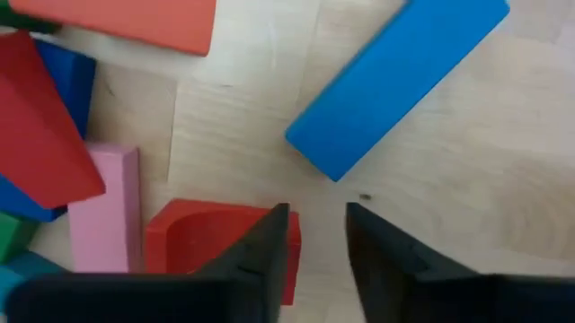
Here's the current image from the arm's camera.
1. The gripper tips — how far from the blue bar at (395, 81)?
Distance is 5.8 cm.
2. Horizontally speaking, is the red arch block right of the tool tip?
no
3. Lateral offset, tool tip to the pink bar at (104, 211)?
About 9.0 cm to the left, I think.
4. camera image wise should i go up or down to be aiming at the red arch block
Needs to go down.
